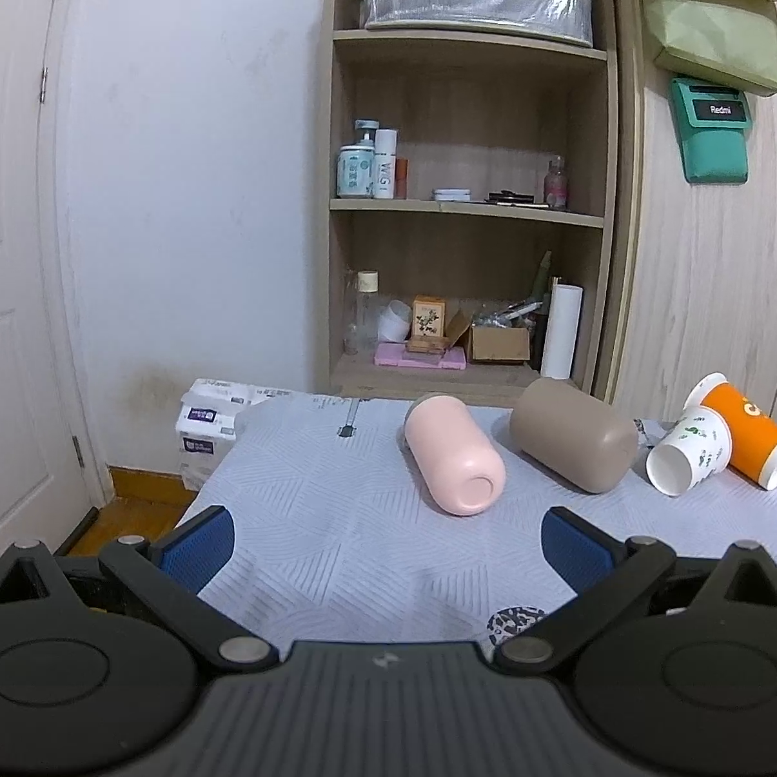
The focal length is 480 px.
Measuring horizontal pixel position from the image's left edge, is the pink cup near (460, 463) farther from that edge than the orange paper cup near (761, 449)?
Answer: no
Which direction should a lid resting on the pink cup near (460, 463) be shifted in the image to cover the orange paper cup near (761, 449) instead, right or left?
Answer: right
